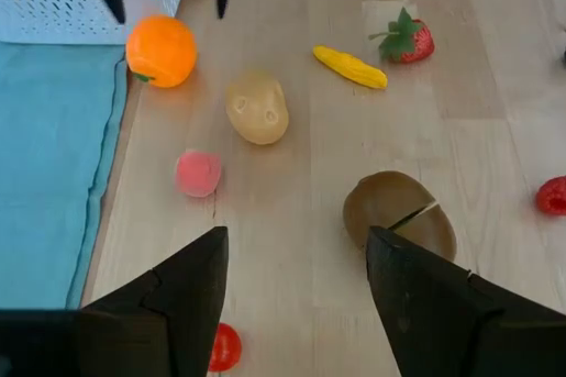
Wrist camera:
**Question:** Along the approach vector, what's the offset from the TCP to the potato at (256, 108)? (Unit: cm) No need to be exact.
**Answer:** Roughly 14 centimetres

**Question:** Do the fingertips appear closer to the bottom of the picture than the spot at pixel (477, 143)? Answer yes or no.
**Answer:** Yes

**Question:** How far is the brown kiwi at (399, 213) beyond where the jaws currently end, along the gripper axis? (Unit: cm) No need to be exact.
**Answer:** Roughly 7 centimetres

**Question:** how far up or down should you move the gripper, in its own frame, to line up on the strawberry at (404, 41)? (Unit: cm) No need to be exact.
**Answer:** 6 centimetres up

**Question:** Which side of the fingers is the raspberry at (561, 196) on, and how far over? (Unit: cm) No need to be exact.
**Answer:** 17 centimetres to the right

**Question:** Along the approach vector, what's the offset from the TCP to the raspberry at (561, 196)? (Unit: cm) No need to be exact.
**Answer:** Roughly 10 centimetres

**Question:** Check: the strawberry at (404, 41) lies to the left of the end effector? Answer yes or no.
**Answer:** No

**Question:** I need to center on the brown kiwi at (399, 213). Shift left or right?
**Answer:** Right

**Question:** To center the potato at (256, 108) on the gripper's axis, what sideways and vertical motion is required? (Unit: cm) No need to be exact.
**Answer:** 1 centimetre to the left; 2 centimetres up

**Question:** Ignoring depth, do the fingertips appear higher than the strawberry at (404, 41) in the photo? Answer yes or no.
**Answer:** No

